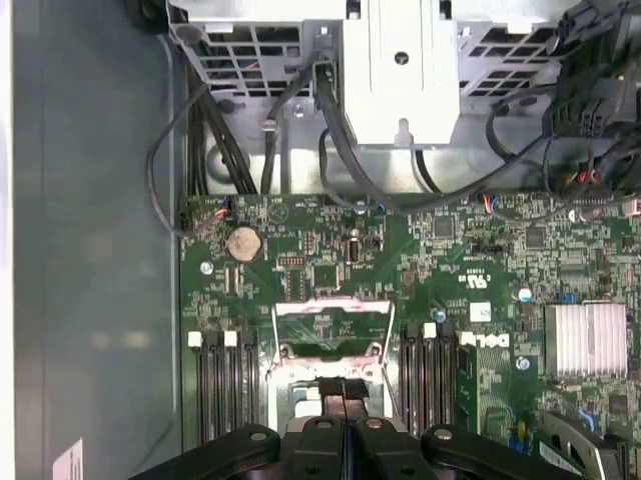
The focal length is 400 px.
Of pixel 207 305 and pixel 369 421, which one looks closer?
pixel 369 421

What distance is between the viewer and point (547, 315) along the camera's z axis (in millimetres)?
247

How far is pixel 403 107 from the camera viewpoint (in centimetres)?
16.6

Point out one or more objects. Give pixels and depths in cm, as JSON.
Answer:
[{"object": "heatsink", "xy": [592, 340], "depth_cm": 24.1}]

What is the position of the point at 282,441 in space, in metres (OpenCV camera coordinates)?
(-0.010, 0.055, 0.110)

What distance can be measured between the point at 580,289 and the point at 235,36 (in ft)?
0.821

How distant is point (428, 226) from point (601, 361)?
0.136m

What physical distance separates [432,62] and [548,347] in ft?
0.619

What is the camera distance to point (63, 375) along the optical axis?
0.435ft

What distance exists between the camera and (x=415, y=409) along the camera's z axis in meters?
0.246

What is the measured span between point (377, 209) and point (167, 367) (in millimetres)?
157

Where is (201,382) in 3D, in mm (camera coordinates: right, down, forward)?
(-73, 85, 242)

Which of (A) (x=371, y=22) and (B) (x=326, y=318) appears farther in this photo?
(B) (x=326, y=318)

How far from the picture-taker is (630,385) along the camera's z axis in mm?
251

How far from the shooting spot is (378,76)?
6.55 inches

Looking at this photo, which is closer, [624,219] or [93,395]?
[93,395]

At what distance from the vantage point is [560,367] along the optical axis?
23.9 centimetres

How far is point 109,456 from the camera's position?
16.1 centimetres
